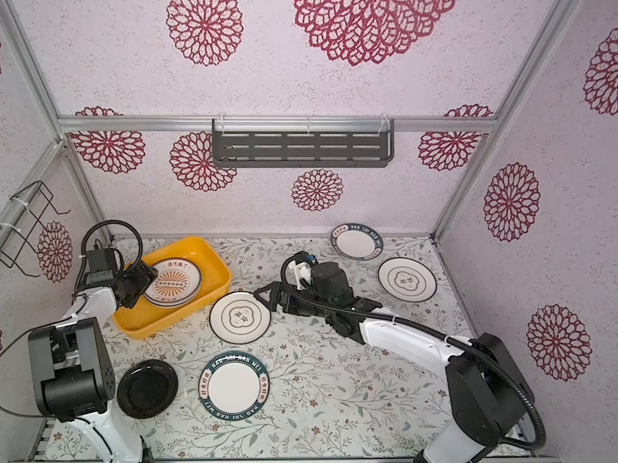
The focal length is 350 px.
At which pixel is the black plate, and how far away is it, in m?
(153, 384), 0.877 m
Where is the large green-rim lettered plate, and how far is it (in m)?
(234, 386), 0.895 m
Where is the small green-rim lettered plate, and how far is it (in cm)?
(359, 242), 121.8 cm
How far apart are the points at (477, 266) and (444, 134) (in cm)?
42.4
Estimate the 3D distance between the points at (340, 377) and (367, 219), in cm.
60.9
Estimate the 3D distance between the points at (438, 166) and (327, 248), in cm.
42.6
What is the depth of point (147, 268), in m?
0.89
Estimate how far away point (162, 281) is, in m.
1.07
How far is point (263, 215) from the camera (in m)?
1.23
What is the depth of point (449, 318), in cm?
103.3
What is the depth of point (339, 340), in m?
0.98
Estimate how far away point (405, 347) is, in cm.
56.4
